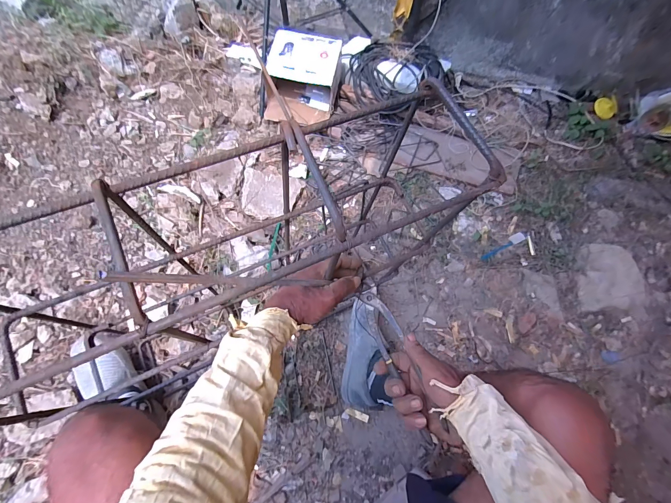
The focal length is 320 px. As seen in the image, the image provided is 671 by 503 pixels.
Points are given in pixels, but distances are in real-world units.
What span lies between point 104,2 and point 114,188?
1.46 m

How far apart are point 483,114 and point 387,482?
3.783 ft

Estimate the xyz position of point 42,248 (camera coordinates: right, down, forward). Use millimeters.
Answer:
(-768, -8, 831)

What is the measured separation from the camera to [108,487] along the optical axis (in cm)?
29.4

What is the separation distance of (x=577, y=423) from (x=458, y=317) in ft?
1.55

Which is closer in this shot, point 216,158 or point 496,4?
point 216,158

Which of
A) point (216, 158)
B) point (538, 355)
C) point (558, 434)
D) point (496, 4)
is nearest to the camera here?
point (216, 158)

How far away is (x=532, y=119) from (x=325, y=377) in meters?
1.10

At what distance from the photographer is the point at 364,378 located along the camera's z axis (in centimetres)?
69.1

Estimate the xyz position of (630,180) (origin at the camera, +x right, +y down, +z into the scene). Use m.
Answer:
(0.922, -0.223, 0.990)

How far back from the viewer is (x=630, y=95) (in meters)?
1.05

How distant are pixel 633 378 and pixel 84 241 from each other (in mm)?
1426

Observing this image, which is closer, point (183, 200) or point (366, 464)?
point (366, 464)

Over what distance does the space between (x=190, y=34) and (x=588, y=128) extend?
1420mm

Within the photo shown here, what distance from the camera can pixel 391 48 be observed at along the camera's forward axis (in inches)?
45.24

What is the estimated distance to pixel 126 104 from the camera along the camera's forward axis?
1.05m

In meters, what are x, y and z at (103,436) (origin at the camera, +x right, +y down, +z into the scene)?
(-0.225, 0.179, 0.307)

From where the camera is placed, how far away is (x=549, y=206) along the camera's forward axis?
943 millimetres

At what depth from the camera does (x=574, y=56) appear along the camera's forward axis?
42.38 inches

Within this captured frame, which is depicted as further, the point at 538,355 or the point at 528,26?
the point at 528,26

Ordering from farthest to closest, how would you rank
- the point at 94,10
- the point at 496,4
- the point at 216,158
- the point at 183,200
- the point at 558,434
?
the point at 94,10, the point at 496,4, the point at 183,200, the point at 558,434, the point at 216,158

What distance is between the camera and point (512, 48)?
1.13 m

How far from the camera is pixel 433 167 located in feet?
3.44
